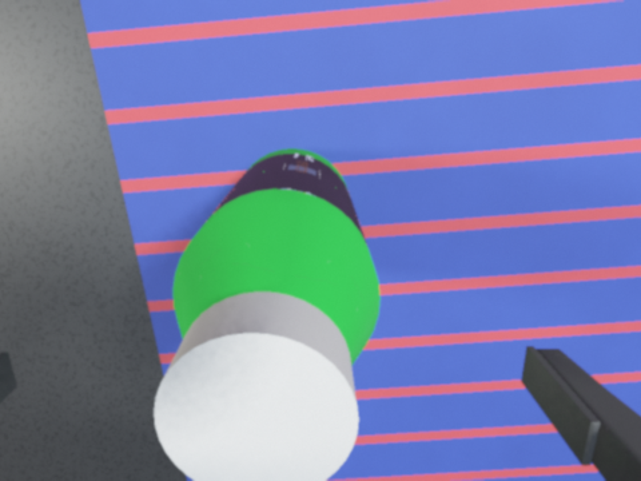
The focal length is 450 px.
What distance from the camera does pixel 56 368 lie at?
212 mm

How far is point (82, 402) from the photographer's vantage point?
218mm

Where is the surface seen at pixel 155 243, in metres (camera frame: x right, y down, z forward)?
(-0.071, 0.001, 0.189)

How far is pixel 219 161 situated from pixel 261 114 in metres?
0.025

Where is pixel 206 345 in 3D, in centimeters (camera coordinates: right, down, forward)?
(-1.6, 1.4, 6.1)

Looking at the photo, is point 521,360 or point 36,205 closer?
point 36,205

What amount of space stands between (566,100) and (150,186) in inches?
6.59

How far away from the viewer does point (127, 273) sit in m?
0.196

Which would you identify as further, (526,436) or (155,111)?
(526,436)

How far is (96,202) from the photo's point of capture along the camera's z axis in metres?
0.186

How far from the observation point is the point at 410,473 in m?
0.232

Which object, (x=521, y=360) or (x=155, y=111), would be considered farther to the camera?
(x=521, y=360)

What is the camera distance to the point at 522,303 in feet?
0.660

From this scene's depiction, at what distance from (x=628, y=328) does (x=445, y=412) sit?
0.092 metres

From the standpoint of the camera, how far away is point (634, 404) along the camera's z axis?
0.220 metres

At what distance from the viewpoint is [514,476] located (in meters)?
0.234

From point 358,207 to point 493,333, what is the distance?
87 mm
